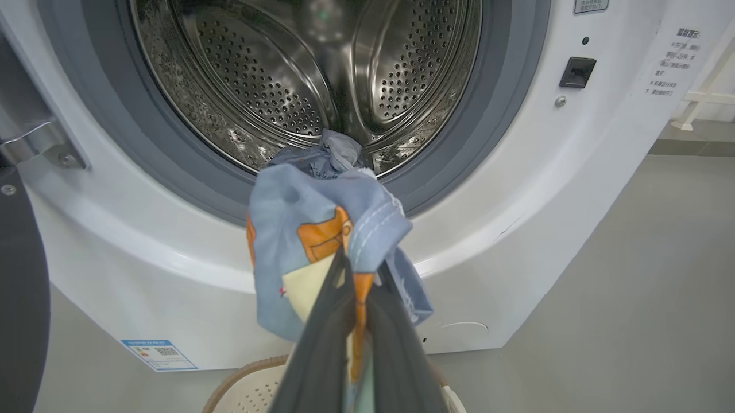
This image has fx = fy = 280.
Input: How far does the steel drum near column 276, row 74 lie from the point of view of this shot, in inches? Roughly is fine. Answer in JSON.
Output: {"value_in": 21}
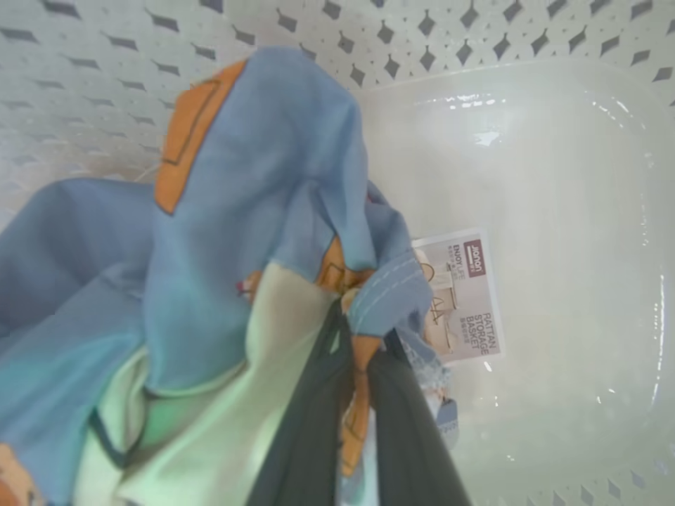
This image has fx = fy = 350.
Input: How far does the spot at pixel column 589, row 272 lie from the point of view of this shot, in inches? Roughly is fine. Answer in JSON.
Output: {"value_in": 6}
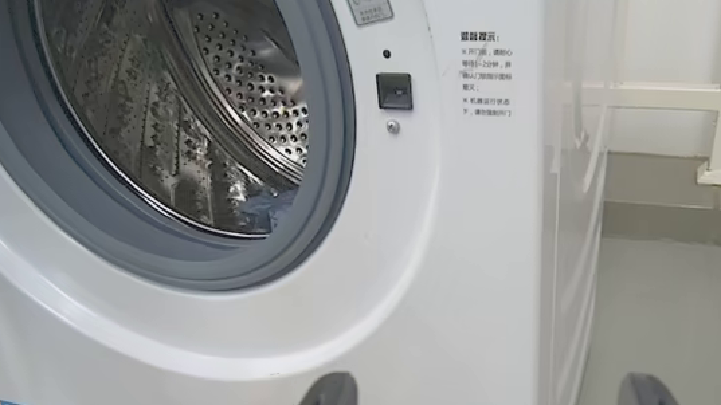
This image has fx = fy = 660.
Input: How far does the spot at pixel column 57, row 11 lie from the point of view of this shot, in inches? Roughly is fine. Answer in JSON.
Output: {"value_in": 26}
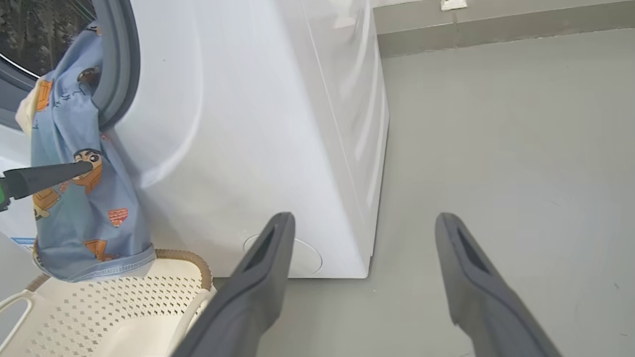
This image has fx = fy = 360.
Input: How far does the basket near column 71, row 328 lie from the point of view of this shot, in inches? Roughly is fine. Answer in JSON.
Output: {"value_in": 22}
